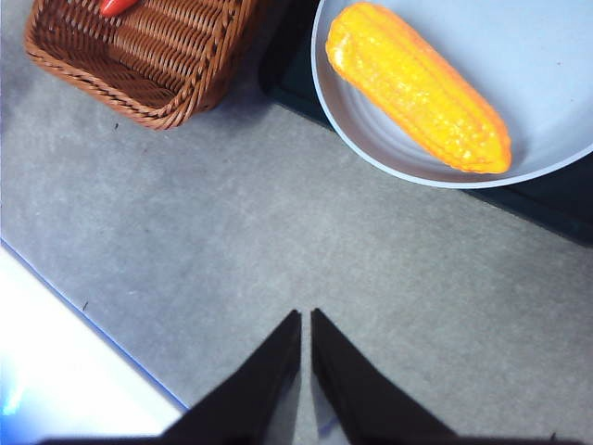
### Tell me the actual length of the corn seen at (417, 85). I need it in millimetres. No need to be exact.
134 mm.

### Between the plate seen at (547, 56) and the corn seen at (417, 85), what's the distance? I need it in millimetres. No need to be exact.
87 mm.

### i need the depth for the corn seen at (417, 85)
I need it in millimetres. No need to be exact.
230 mm.

